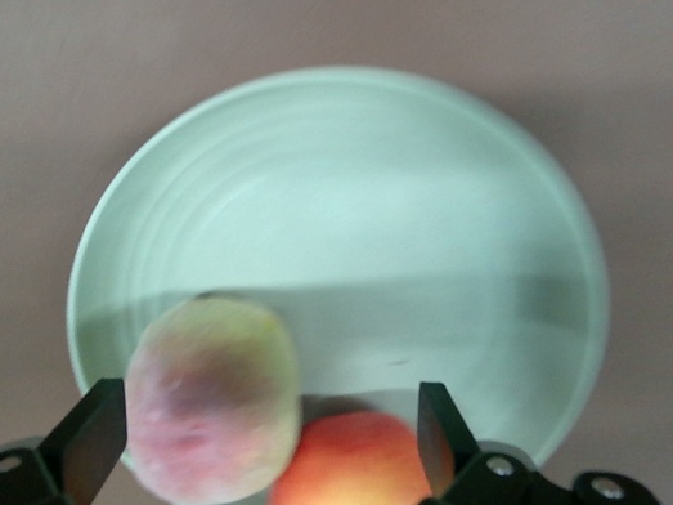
Up or down in image to aim the fingers at the red-yellow fruit at [350, 465] ... Down
the red-yellow fruit at [350, 465] ahead of fingertips along the gripper's axis ... 3.0 centimetres
